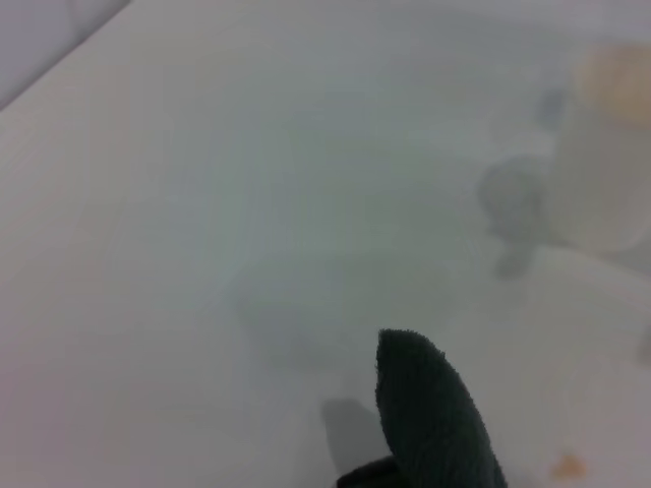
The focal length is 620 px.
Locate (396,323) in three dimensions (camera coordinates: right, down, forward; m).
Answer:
(0.035, 0.035, 0.279)

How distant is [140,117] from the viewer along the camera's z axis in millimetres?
383

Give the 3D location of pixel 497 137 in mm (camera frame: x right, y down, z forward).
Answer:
(108, -66, 376)

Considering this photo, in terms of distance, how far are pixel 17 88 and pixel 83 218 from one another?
0.142 m

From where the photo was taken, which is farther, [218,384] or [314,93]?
[314,93]

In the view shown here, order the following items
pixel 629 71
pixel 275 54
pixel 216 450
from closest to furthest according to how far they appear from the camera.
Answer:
pixel 216 450
pixel 629 71
pixel 275 54

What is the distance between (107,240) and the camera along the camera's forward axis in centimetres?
31.1

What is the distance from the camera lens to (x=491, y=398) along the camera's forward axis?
0.836 ft

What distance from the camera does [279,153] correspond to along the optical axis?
0.363 metres

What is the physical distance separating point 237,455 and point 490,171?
0.214m

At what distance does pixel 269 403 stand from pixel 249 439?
0.017m

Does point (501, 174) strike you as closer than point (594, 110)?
No

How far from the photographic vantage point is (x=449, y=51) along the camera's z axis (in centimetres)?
44.5

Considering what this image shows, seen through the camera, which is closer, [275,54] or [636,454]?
[636,454]

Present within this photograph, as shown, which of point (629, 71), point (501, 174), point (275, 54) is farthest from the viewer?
point (275, 54)

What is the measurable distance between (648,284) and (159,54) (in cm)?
33.7

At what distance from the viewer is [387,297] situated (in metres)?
0.290

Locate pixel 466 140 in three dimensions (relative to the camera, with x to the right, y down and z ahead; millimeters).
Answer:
(89, -64, 374)

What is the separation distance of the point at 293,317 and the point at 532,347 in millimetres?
106

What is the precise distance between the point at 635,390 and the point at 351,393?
0.117 m

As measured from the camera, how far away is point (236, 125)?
0.380 metres

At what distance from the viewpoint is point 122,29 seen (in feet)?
1.494

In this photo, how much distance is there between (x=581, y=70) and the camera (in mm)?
277
